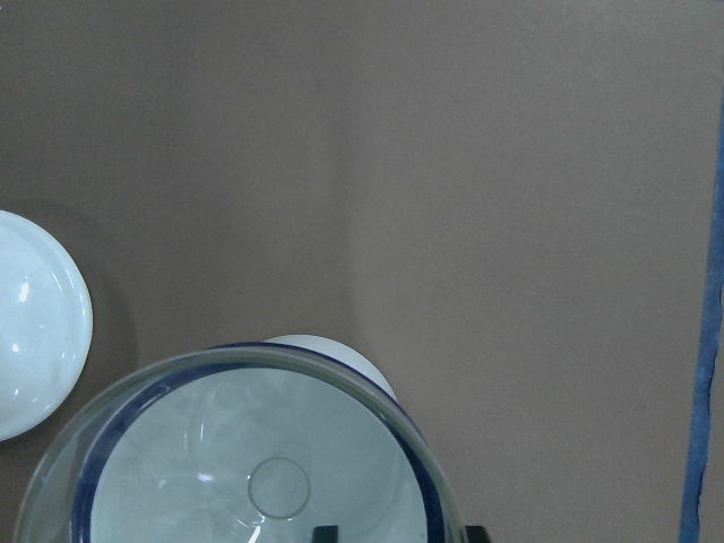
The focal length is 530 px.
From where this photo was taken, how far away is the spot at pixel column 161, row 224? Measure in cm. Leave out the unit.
24.6
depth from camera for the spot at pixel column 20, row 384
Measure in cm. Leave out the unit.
23.6
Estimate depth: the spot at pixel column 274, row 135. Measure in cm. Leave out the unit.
24.7
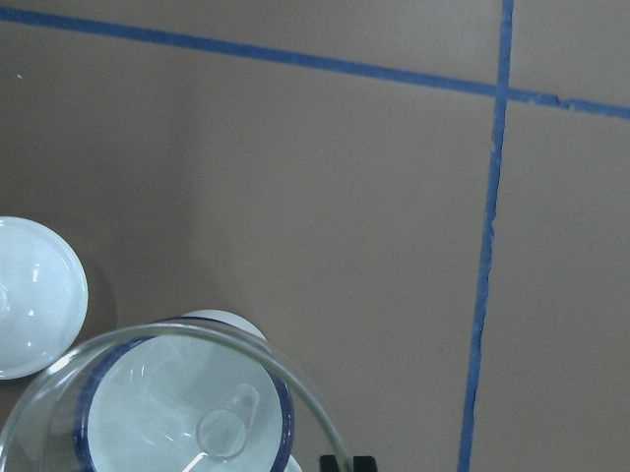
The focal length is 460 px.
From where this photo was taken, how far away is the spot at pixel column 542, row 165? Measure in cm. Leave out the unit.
36.1
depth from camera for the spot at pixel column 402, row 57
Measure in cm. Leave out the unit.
35.2
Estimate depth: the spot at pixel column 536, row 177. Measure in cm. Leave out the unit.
36.0
